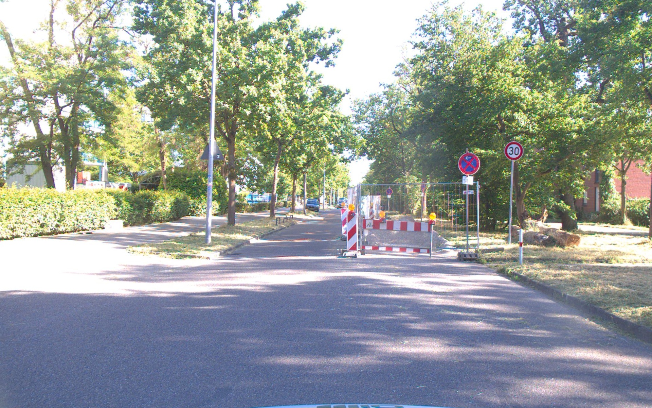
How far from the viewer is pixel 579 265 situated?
1241 centimetres

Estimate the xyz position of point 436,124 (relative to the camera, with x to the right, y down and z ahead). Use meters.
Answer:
(4.37, -3.00, 22.83)

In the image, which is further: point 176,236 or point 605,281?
point 176,236

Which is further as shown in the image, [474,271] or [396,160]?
[396,160]

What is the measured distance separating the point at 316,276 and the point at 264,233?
533 inches

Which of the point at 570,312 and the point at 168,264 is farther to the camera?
the point at 168,264

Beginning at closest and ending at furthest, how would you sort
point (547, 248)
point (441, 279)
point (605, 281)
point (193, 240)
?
point (605, 281)
point (441, 279)
point (547, 248)
point (193, 240)

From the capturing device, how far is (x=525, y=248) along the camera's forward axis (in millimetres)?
15871

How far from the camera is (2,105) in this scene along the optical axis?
2923 cm

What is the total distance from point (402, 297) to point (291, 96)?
17.9m

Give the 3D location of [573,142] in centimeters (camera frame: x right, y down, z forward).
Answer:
(1019, -231, 2307)

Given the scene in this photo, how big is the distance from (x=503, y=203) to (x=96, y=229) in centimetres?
1910

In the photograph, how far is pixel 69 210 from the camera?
19.3m

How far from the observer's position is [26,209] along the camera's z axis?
1688 cm

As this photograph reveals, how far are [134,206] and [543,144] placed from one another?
62.7ft

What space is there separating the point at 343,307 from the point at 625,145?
18771mm

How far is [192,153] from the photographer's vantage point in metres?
39.7

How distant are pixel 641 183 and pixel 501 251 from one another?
3477cm

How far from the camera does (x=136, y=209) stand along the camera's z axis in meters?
25.8

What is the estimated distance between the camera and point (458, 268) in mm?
13273

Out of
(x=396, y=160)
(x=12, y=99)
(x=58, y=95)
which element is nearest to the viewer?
(x=58, y=95)

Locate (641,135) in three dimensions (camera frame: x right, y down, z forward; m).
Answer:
(13.07, -2.63, 23.08)

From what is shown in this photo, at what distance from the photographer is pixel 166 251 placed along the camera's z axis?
51.2 ft
